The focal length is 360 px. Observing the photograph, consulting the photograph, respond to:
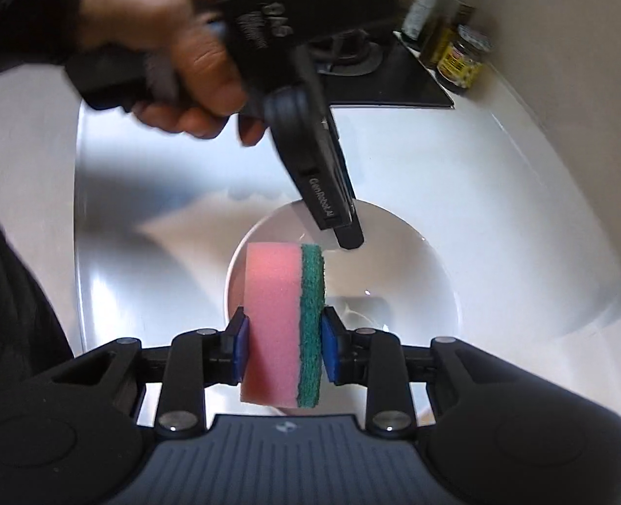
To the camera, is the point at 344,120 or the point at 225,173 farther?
the point at 344,120

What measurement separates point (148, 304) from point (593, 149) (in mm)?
555

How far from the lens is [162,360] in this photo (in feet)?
0.294

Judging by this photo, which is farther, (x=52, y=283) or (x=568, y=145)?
(x=52, y=283)

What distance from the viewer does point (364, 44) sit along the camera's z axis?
48.3 cm

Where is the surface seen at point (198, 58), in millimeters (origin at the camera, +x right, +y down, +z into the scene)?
(-55, -97, 160)

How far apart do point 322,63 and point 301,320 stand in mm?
411

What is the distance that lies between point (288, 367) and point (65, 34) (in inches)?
8.50

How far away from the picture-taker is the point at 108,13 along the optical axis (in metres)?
0.144

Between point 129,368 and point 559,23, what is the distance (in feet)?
1.963

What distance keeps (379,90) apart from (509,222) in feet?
0.797

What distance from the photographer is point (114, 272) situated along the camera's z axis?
0.900 ft

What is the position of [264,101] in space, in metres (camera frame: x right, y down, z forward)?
(-0.022, -0.074, 0.169)

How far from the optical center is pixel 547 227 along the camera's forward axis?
0.429m

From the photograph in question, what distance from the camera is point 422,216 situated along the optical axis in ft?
1.248

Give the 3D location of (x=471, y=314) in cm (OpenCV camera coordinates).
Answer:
(16.1, 6.2, 34.0)

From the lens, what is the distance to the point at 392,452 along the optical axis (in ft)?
0.172

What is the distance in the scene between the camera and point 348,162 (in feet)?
1.280

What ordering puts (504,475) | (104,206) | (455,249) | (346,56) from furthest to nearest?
(346,56), (455,249), (104,206), (504,475)

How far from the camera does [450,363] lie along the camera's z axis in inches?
3.13

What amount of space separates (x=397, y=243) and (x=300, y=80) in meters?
0.151

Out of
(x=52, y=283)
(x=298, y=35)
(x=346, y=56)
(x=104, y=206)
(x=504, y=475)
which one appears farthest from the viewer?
(x=52, y=283)

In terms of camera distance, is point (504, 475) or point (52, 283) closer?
point (504, 475)
